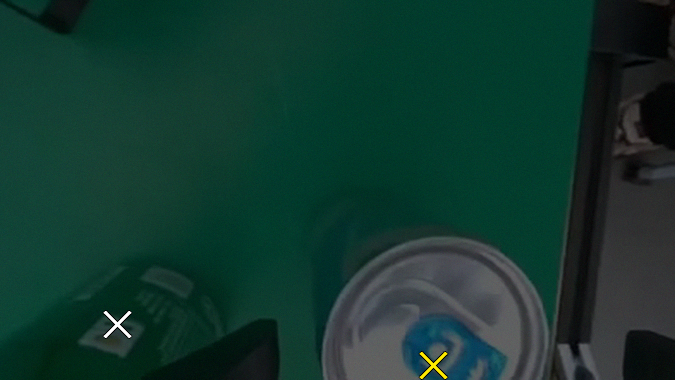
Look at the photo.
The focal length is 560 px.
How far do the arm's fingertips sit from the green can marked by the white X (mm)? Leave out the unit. 94
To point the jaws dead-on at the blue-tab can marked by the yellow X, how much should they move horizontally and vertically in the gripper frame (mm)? left 2; down 5
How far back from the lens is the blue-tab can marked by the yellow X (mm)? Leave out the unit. 114
